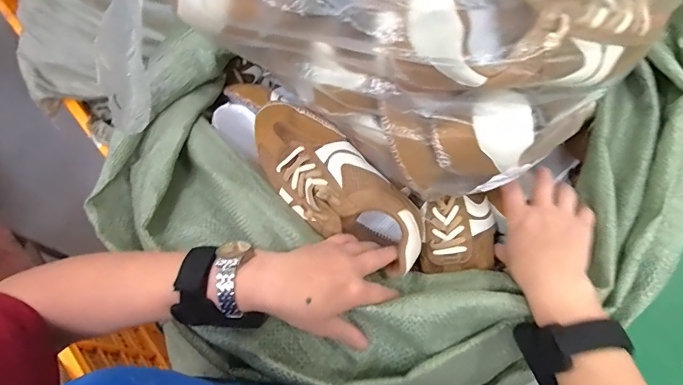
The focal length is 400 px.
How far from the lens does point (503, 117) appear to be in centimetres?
28.7

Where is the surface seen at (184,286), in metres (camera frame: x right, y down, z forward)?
(-0.119, 0.071, 0.304)

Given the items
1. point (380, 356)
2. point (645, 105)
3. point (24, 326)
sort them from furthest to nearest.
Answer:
point (645, 105) > point (380, 356) > point (24, 326)

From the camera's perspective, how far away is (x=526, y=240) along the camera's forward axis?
37.8 centimetres

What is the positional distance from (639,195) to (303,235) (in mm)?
335

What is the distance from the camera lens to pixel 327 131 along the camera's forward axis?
1.438 ft

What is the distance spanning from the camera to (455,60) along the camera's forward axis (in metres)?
0.24

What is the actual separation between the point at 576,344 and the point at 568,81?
0.638 feet

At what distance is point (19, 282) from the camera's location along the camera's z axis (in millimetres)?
307

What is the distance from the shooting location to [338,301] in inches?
13.15

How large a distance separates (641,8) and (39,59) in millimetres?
936

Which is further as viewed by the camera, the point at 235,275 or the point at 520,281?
the point at 520,281

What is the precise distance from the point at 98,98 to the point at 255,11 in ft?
2.08

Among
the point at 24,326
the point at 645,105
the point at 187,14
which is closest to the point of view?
the point at 24,326

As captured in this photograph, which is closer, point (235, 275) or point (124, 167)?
point (235, 275)

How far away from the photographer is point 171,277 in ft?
1.01

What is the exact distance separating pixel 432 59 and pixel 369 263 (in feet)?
0.64

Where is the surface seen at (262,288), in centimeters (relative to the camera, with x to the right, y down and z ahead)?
(-6.1, 7.4, 31.0)

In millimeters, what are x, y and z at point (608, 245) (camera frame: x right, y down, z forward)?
(249, 49, 373)

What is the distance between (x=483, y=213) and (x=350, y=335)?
0.21 m

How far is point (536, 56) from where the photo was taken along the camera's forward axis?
0.809ft

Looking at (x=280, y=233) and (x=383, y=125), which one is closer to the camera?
(x=383, y=125)

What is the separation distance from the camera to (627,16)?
265 millimetres
